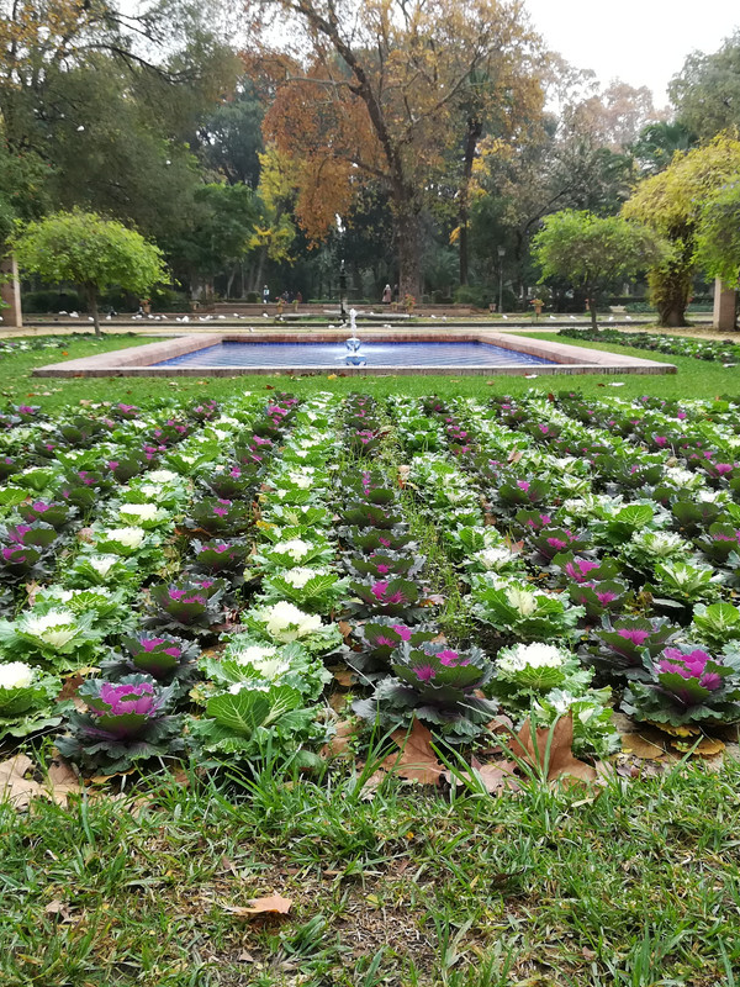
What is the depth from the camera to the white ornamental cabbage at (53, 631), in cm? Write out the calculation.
Opposite edges: (27, 613), (73, 638)
Actual size parallel to the image plane ≈ 13.8 cm
Size in pixels = √((73 − 27)² + (638 − 613)²) = 52 px
Focal length ≈ 790 px
Depth = focal length × actual size ÷ size in pixels = 790 × 13.8 ÷ 52 = 209.7 cm
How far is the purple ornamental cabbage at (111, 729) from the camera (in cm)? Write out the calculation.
Opposite edges: (55, 742), (182, 742)
Actual size parallel to the image plane ≈ 27.2 cm
Size in pixels = 182 − 55 = 127 px
Depth = focal length × actual size ÷ size in pixels = 790 × 27.2 ÷ 127 = 169.2 cm
